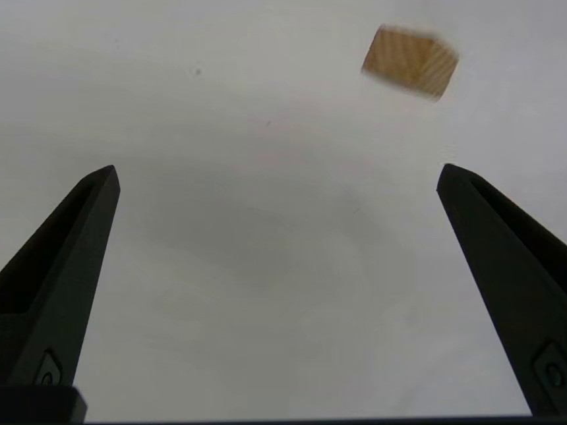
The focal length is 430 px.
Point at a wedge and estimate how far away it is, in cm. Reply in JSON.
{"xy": [410, 62], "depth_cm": 23.4}
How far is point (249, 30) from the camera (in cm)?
24.1
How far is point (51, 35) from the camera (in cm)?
24.8
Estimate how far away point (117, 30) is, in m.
0.245
